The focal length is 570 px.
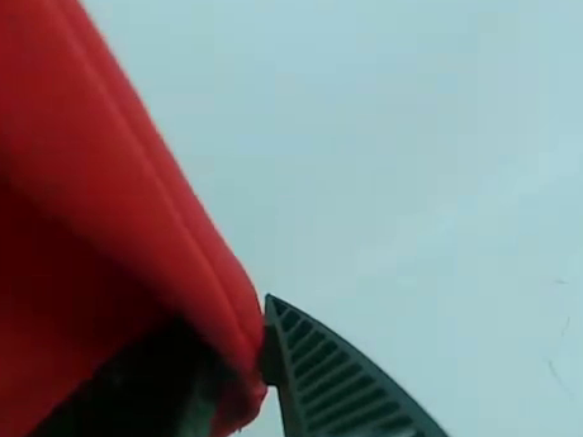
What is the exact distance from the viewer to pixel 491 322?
560mm

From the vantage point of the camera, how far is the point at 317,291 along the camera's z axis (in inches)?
22.58

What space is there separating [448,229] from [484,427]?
0.194 metres

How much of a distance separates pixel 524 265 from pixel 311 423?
1.686 feet

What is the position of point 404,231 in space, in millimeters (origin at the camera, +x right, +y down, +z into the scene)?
(111, 12, 561)

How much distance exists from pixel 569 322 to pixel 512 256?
0.082 m

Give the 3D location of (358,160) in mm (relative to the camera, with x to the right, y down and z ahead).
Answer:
(65, -57, 556)

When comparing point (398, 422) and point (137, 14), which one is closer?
point (398, 422)

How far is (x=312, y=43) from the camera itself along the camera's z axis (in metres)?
0.550

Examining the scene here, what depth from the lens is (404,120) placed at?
1.800 feet

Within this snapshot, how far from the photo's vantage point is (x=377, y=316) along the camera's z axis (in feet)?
1.869

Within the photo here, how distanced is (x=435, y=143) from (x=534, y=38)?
0.132 meters

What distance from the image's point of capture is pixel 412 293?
0.565 meters

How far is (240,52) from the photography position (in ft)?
1.791

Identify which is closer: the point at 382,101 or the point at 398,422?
the point at 398,422

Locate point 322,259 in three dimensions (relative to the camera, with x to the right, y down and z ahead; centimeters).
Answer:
(3.1, 4.0, 57.0)

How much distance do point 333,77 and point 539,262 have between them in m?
0.266

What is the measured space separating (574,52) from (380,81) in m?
0.180

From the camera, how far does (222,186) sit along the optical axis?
0.574 meters

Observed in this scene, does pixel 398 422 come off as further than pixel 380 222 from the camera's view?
No

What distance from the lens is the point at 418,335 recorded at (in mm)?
566
